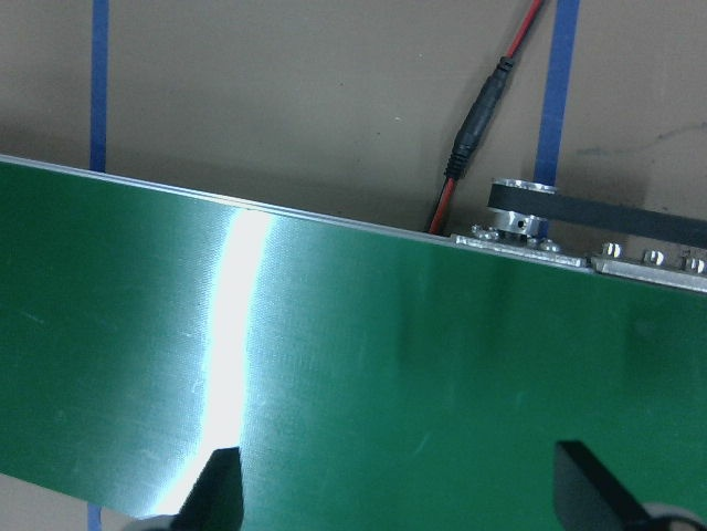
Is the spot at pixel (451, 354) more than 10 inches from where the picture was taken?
nope

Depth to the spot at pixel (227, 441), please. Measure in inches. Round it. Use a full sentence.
Seen from the camera, the spot at pixel (227, 441) lies at a depth of 9 inches.

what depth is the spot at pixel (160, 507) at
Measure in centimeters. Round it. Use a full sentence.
Seen from the camera, the spot at pixel (160, 507) lies at a depth of 23 centimeters.

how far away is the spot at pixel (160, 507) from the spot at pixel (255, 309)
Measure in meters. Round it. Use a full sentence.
The distance from the spot at pixel (255, 309) to the spot at pixel (160, 507) is 0.10 meters.

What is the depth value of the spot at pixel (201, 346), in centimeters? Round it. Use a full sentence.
The spot at pixel (201, 346) lies at roughly 21 centimeters from the camera.

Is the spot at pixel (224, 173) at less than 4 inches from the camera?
nope

